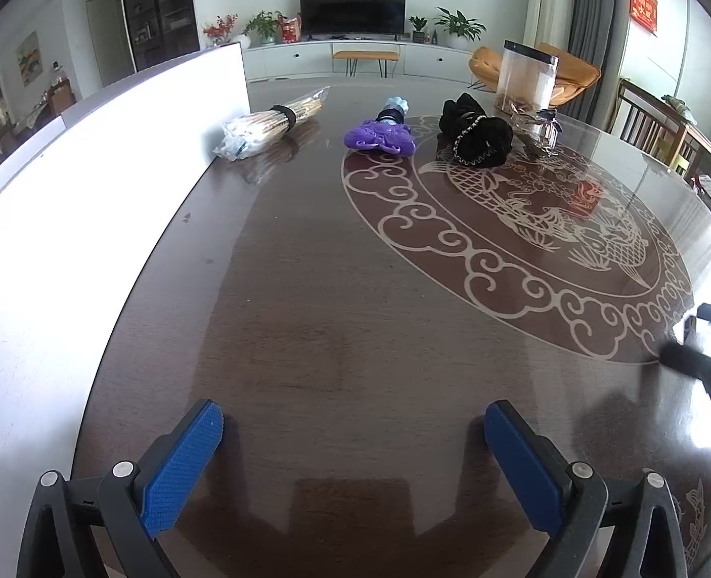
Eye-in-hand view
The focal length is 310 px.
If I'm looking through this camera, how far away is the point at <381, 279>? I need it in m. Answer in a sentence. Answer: The distance between the lens and the point at <381, 279> is 0.154 m.
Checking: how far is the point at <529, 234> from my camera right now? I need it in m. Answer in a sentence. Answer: The camera sees the point at <529, 234> at a depth of 0.182 m.
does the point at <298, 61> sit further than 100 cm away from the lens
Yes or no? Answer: yes
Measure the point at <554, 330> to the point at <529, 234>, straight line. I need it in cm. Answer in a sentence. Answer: A straight line from the point at <554, 330> to the point at <529, 234> would be 7.5 cm long.
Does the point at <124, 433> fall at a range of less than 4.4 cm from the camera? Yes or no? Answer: no
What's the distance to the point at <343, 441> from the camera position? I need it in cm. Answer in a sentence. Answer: In this image, the depth of the point at <343, 441> is roughly 10.5 cm.
